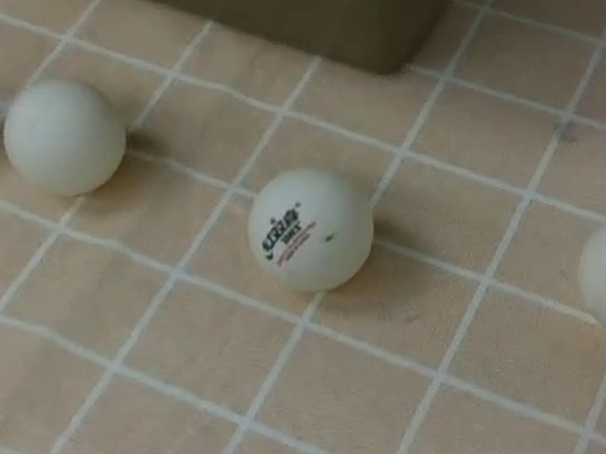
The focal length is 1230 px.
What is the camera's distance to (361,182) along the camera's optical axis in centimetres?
43.0

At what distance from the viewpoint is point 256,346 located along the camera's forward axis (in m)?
0.395

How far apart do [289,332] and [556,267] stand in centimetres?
9.1

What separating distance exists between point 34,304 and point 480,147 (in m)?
0.163

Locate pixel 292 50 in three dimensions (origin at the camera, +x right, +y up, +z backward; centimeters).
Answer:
(-0.4, 6.7, -47.1)

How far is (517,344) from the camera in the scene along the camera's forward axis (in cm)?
38.7

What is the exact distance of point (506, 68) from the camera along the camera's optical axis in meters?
0.457

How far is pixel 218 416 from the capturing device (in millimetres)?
381

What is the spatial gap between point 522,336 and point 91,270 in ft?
0.477

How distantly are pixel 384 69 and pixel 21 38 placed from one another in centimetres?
14.4

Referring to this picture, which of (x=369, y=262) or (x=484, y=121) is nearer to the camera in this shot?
(x=369, y=262)

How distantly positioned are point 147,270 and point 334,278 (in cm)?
7.0

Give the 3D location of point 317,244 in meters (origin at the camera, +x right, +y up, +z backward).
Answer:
(0.005, -0.005, -0.376)

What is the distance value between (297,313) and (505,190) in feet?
0.282

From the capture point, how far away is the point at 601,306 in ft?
1.202

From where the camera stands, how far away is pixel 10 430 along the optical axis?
1.259 feet

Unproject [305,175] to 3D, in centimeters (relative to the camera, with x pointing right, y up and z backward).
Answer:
(0.1, 1.6, -38.6)

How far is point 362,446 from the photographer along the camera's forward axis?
14.59 inches

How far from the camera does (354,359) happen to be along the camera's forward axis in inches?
15.28
